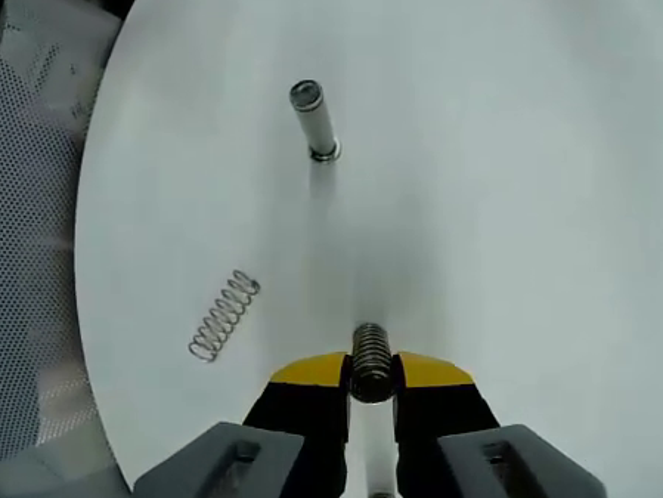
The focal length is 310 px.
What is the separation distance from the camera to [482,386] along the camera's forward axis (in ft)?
0.46

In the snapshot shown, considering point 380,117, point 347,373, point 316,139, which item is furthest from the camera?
point 380,117

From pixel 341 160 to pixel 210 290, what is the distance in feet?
0.31

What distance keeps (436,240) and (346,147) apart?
2.54 inches

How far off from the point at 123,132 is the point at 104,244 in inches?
2.94

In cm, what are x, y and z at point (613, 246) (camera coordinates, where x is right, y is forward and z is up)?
(17.2, 13.4, -0.4)

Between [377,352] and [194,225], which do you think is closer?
[377,352]

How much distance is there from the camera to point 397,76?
0.15 meters

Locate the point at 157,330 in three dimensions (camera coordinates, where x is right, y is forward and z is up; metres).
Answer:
(-0.102, 0.158, -0.049)

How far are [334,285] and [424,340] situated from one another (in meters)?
0.05

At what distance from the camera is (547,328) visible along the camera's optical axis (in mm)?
138

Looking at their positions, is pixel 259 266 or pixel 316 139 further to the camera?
pixel 259 266

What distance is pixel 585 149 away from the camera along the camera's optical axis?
0.452 ft

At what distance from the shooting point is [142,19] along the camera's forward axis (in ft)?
0.56

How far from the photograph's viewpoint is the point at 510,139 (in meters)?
0.14

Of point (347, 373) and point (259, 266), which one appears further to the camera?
point (259, 266)

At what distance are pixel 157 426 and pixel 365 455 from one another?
13.2 cm

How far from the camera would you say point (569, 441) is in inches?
5.18

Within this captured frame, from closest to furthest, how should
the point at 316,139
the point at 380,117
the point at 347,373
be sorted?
the point at 347,373 < the point at 316,139 < the point at 380,117

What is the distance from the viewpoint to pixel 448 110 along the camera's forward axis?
14.7 cm

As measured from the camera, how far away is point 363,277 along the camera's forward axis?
0.486 feet

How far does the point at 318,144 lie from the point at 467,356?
12.7cm

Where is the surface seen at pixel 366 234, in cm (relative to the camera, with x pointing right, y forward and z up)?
(1.7, 14.9, 0.7)
